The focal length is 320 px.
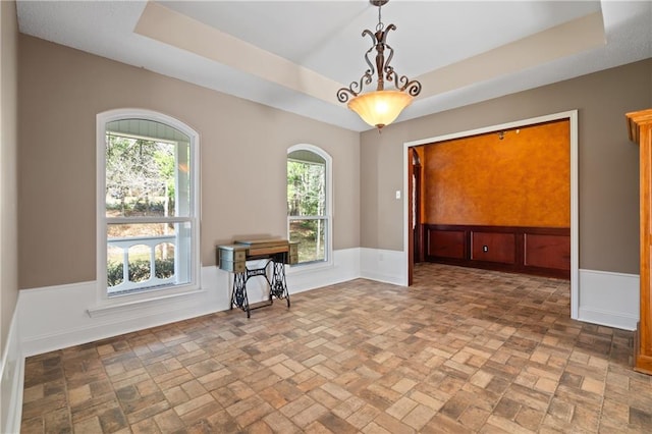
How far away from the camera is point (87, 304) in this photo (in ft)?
9.83

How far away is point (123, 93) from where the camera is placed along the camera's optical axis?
3.23 meters

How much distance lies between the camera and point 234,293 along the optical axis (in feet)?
13.1

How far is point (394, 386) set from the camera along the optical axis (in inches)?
87.4

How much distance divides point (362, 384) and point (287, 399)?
54 cm

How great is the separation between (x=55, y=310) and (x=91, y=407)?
130cm

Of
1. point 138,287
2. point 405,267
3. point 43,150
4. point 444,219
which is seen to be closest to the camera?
point 43,150

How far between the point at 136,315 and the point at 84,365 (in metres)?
0.75

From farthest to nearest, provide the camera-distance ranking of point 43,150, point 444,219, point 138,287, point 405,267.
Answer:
point 444,219 → point 405,267 → point 138,287 → point 43,150

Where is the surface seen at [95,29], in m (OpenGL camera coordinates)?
(-1.95, 1.58, -2.67)

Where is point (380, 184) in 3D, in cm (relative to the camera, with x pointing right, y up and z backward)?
(96, 57, -557)

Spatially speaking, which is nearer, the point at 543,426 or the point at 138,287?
the point at 543,426

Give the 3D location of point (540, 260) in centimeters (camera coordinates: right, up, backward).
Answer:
(402, -81, -593)

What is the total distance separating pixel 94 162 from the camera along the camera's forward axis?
3.06 m

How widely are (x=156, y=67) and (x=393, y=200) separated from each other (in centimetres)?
382

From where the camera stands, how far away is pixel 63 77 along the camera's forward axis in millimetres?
2896

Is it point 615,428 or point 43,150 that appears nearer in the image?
point 615,428

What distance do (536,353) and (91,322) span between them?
4064 mm

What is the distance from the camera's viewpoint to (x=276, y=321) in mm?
3564

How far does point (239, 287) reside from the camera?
4012 millimetres

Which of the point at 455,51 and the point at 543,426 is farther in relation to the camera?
the point at 455,51

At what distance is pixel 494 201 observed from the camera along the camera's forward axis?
661 centimetres

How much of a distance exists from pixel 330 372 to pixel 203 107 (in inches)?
128
